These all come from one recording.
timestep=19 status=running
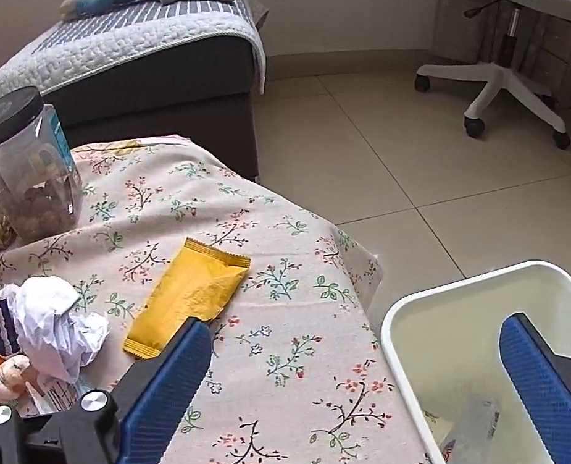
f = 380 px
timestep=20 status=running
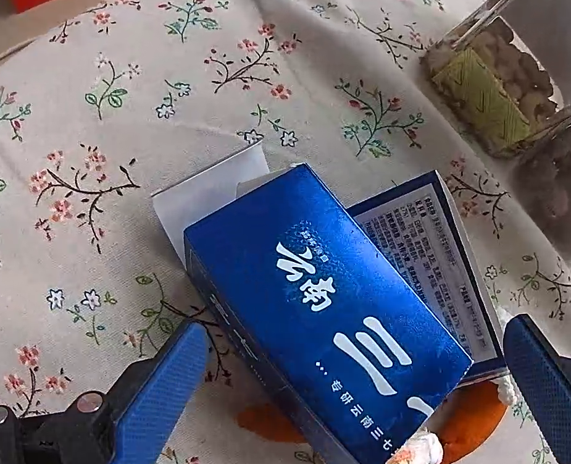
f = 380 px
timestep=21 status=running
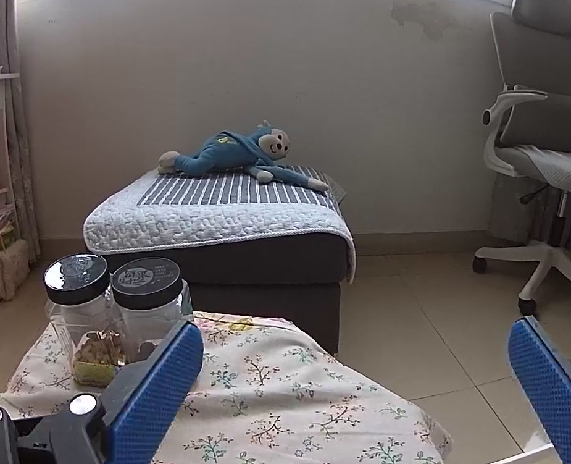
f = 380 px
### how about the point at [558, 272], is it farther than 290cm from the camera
no

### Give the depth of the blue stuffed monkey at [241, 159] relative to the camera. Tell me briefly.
The blue stuffed monkey at [241, 159] sits about 100.6cm away.

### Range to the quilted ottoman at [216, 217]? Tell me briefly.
Somewhere near 74.0cm.

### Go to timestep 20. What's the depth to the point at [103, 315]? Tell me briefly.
The depth is 15.2cm.

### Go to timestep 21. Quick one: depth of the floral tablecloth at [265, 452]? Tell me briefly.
About 38.2cm from the camera.

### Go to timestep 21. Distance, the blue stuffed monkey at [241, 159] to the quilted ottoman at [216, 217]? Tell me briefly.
They're about 31.4cm apart.

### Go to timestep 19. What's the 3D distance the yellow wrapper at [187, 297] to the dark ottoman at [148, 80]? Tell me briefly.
Estimated: 44.2cm.

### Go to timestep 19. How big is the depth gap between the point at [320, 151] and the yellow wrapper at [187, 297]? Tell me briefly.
64.0cm, approximately.

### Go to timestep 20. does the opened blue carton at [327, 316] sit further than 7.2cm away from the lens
yes

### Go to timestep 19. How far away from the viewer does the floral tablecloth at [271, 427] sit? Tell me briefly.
Roughly 25.1cm.

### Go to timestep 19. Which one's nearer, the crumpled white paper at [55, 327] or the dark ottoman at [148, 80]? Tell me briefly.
That's the crumpled white paper.

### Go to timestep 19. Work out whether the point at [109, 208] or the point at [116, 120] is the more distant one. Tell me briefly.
That would be the point at [116, 120].

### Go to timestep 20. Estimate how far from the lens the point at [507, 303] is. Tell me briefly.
Depth: 20.3cm.

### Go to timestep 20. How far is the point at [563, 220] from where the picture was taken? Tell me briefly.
About 20.7cm from the camera.

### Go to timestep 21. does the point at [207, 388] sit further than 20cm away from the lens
yes

